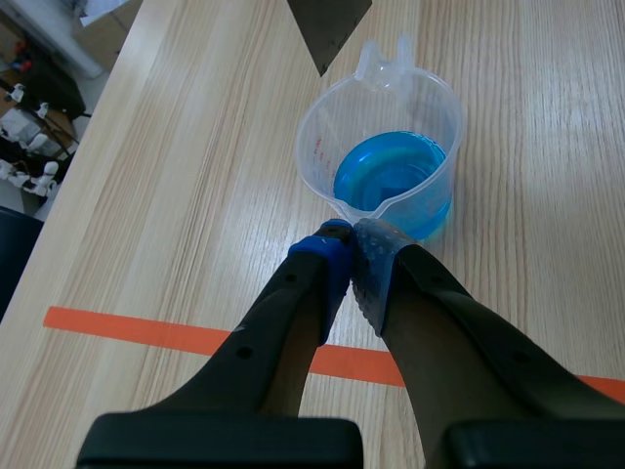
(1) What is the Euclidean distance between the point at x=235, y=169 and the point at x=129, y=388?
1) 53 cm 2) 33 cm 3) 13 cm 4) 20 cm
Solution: 4)
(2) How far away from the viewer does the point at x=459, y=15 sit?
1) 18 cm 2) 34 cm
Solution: 2)
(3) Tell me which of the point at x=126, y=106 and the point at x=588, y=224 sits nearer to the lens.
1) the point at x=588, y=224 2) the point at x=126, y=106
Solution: 1)
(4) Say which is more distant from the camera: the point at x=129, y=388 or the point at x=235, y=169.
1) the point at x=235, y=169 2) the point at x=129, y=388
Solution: 1)
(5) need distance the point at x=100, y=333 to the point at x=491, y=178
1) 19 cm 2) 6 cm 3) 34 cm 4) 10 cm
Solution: 3)
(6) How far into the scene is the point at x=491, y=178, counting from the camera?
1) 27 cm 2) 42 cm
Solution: 1)
